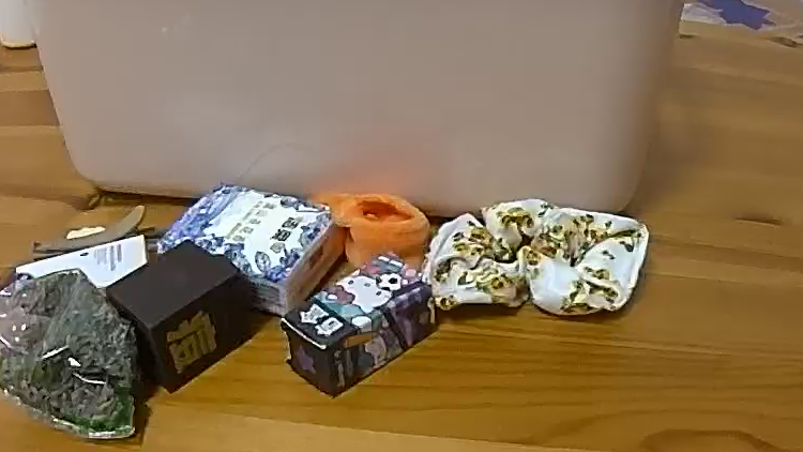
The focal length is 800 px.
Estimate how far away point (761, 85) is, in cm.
49.6
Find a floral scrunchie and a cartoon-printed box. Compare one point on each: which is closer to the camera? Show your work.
Floral scrunchie: at (543, 257), depth ≈ 30.1 cm
Cartoon-printed box: at (366, 332), depth ≈ 26.5 cm
Comparison: 26.5 < 30.1
Closer: cartoon-printed box
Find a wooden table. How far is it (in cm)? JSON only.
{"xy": [741, 332], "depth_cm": 30.8}
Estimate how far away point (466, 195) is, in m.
0.328
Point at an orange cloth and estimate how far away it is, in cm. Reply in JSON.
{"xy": [382, 220], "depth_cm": 31.6}
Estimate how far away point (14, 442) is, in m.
0.237
